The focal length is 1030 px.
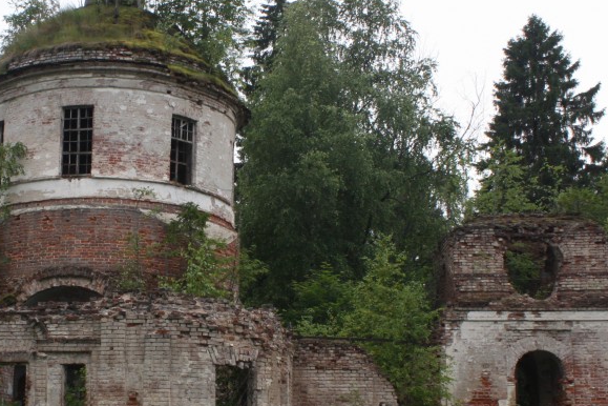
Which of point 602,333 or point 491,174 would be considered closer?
point 602,333

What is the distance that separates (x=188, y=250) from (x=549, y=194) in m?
17.7

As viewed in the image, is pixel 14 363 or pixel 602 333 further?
pixel 602 333

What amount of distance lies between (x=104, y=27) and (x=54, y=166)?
126 inches

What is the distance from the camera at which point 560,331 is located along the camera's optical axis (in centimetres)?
1906

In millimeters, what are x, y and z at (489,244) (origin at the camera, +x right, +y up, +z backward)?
(3411, -770, -19532)

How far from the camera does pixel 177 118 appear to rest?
64.6 ft

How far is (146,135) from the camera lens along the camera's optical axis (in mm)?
18983

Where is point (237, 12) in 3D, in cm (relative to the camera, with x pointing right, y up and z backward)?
(-176, 505, -2732)

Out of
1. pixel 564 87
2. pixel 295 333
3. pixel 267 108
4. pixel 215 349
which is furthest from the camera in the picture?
pixel 564 87

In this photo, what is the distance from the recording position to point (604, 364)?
62.3 feet

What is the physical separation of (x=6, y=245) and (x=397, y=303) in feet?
23.9

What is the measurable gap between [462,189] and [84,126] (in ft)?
40.8

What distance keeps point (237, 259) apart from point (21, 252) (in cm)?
426

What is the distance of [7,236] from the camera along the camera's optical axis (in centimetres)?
1866

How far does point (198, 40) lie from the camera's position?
79.6 ft

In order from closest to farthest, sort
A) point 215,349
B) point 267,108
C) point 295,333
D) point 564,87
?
1. point 215,349
2. point 295,333
3. point 267,108
4. point 564,87

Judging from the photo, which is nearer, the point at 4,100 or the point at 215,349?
the point at 215,349

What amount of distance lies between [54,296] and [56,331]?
3583 millimetres

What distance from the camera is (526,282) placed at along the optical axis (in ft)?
72.7

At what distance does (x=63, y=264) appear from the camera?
18.1m

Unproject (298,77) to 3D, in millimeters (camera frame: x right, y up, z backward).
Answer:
(-150, 3258, -26911)

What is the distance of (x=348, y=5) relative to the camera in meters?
31.1
